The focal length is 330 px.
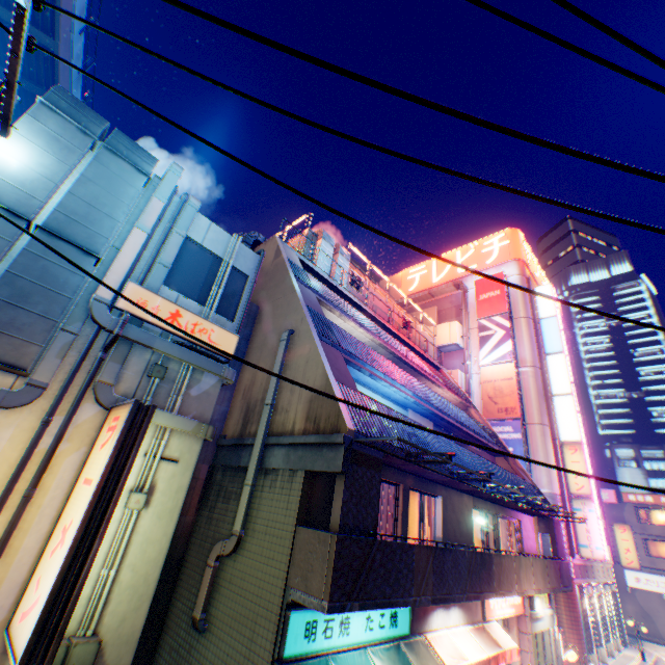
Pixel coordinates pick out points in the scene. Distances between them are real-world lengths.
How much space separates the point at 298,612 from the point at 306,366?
538 centimetres

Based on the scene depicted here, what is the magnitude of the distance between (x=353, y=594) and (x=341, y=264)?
53.3 ft

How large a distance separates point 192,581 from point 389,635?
513 cm

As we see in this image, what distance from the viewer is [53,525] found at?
224 inches

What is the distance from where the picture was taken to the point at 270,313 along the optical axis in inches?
487

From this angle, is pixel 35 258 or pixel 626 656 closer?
pixel 35 258

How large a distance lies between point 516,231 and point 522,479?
24570mm

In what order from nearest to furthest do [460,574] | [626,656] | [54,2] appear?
1. [460,574]
2. [54,2]
3. [626,656]

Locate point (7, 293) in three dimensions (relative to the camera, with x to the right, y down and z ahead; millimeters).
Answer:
(-5459, -655, 5590)

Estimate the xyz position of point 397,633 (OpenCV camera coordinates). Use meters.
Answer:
(1.64, 7.60, 8.40)

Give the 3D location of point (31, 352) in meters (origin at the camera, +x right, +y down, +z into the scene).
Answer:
(-5.10, 0.34, 5.64)

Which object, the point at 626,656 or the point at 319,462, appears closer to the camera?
the point at 319,462

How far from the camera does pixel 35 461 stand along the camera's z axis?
5.71m

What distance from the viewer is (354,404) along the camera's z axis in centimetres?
338

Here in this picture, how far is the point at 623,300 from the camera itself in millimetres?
70125

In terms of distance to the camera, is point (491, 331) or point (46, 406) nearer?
point (46, 406)

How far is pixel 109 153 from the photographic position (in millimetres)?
7344

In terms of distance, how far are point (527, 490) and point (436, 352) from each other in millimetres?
16049

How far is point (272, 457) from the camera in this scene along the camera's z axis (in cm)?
856

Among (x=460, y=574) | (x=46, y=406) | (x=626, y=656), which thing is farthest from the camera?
(x=626, y=656)

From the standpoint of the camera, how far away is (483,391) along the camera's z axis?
87.1ft

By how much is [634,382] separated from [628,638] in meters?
48.2

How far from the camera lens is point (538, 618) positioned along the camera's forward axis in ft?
48.7
